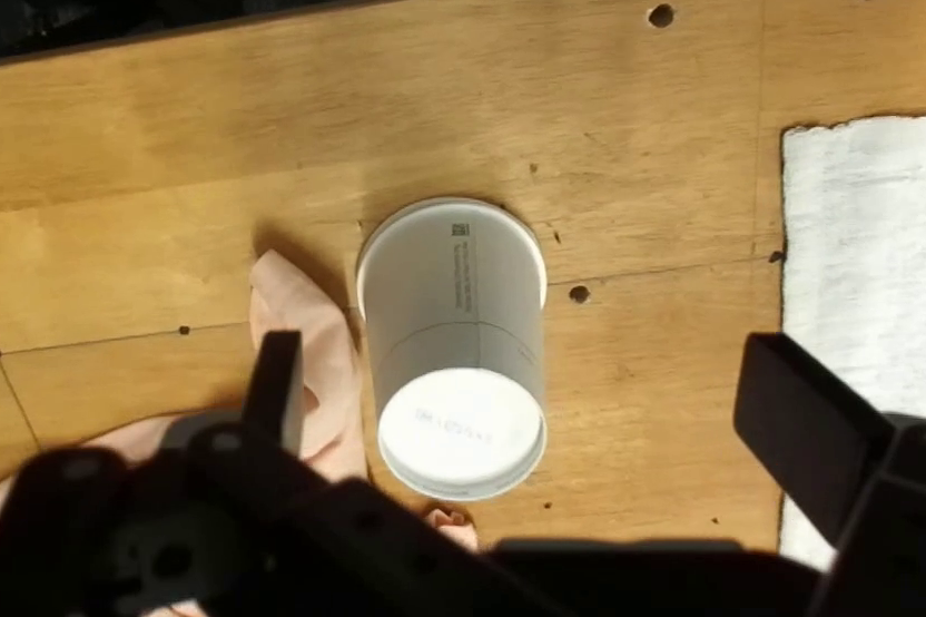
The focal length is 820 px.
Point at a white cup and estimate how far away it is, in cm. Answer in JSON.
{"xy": [452, 280], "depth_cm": 32.2}
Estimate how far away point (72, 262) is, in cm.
40.3
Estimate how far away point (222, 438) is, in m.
0.11
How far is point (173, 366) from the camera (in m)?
0.43
